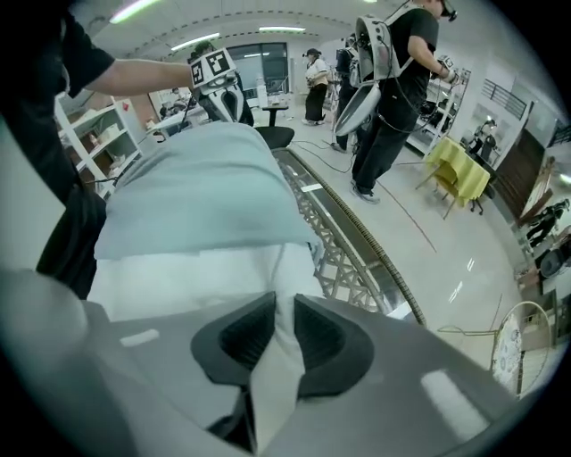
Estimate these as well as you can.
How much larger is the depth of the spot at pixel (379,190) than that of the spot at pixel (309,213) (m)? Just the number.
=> 0.97
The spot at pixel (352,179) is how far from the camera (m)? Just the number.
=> 1.36
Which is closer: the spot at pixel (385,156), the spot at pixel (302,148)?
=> spot at pixel (385,156)
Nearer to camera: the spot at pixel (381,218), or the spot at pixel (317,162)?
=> spot at pixel (381,218)
